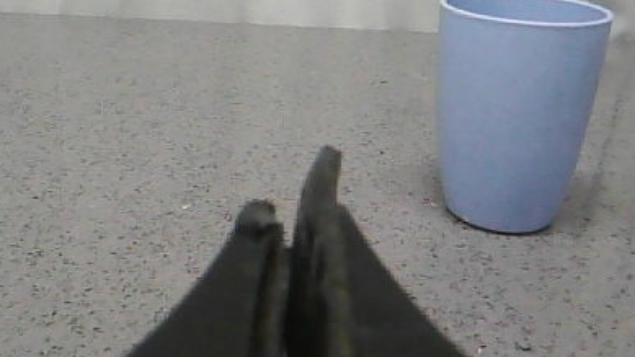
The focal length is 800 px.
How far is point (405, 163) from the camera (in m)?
0.465
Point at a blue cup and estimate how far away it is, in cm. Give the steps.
Pixel: (518, 110)
Edges: (438, 105), (588, 120)
Span in the image = √((588 − 438)² + (120 − 105)²) = 151 px
Real span ≈ 6.7 cm
Depth = focal length × real span ÷ span in the image = 800 × 6.7 ÷ 151 = 35.5 cm
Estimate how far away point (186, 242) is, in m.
0.360
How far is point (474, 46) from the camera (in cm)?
35.5
